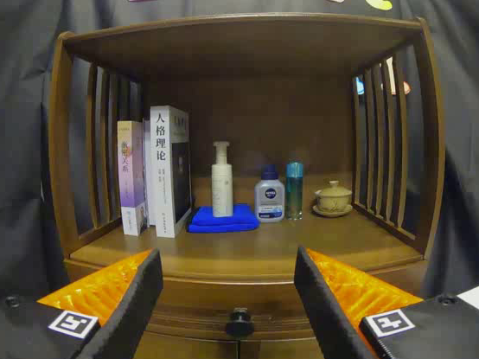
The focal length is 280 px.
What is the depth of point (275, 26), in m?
0.370
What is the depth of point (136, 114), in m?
0.660
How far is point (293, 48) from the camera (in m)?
0.463
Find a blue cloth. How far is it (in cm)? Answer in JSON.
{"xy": [239, 221], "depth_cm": 52.8}
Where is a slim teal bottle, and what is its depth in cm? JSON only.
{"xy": [293, 180], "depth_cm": 57.6}
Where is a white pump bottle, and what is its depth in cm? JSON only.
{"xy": [220, 169], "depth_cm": 58.6}
